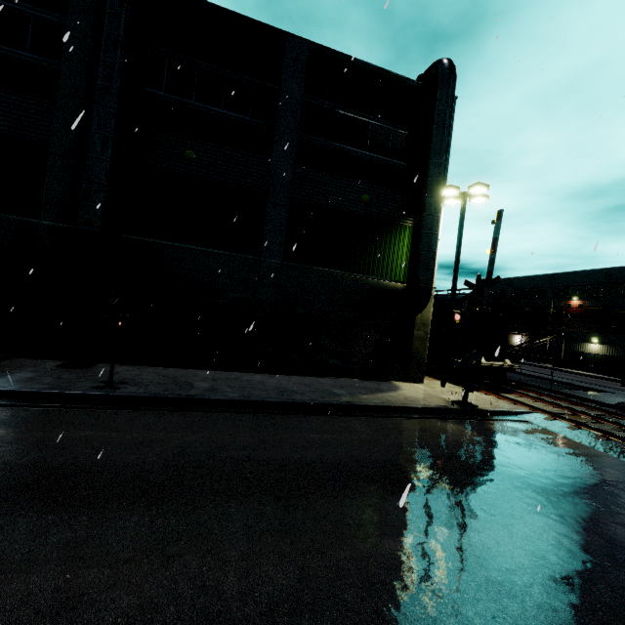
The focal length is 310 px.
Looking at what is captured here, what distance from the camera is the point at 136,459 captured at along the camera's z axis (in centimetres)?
571

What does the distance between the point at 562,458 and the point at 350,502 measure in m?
6.94

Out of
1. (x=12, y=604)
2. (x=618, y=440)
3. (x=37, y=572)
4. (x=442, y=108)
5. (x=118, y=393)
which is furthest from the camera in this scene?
(x=442, y=108)

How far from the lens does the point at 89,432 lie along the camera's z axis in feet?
21.6

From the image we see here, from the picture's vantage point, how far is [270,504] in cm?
486

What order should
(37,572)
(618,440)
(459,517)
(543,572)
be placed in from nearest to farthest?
(37,572), (543,572), (459,517), (618,440)

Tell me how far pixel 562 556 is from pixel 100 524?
635cm

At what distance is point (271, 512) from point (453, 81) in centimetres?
1847

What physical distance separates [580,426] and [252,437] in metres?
11.5

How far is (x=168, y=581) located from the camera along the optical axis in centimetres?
331

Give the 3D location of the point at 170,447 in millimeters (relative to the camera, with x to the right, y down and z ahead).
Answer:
(-2874, 2736, 6320)

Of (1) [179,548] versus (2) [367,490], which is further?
(2) [367,490]

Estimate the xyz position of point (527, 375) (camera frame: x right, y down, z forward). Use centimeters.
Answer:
(1932, 565, 2803)

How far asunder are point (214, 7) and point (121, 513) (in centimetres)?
1764

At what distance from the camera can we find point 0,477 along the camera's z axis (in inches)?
186

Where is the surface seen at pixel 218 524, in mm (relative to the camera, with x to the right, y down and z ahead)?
(-1284, 2894, 4258)

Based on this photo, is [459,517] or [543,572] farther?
[459,517]

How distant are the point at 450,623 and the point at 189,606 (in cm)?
265

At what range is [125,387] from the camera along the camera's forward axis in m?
9.19

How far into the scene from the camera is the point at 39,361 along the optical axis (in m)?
11.0

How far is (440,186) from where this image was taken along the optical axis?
14.5 metres

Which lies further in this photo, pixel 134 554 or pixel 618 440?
pixel 618 440

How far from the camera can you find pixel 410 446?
794cm
